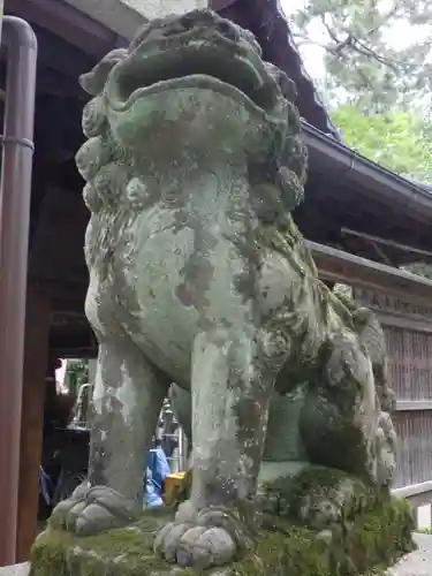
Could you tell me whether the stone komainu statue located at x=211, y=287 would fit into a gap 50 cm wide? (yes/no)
yes

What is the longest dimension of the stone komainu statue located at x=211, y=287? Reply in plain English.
Along its longest axis, the stone komainu statue located at x=211, y=287 measures 0.880 m.

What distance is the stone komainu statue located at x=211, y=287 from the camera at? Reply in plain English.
Along the camera's viewing axis, the stone komainu statue located at x=211, y=287 is 1.641 m out.

